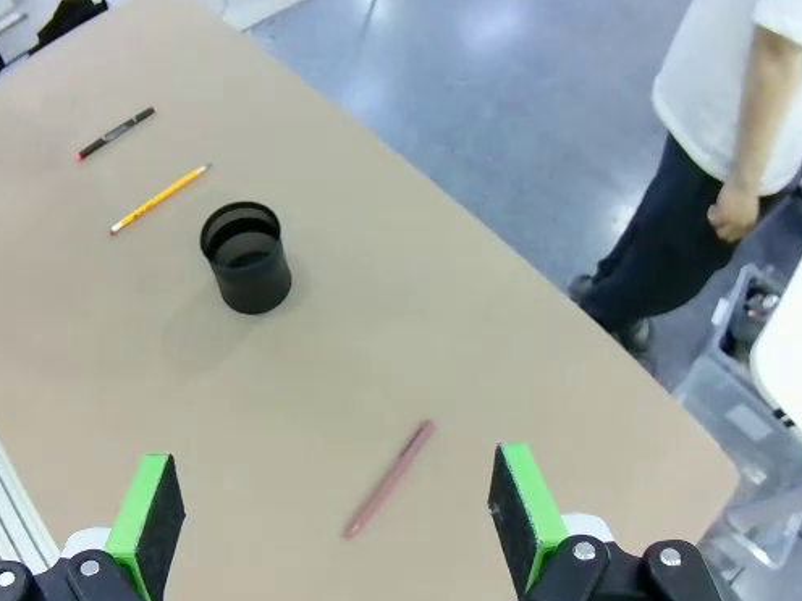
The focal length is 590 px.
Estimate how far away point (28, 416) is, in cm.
59.7
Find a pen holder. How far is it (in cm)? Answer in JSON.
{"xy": [241, 246], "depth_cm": 61.9}
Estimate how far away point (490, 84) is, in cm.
212.3
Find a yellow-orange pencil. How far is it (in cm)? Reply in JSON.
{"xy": [156, 201], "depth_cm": 72.2}
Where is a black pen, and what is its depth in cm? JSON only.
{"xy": [123, 128], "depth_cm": 78.6}
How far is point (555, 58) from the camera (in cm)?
219.6
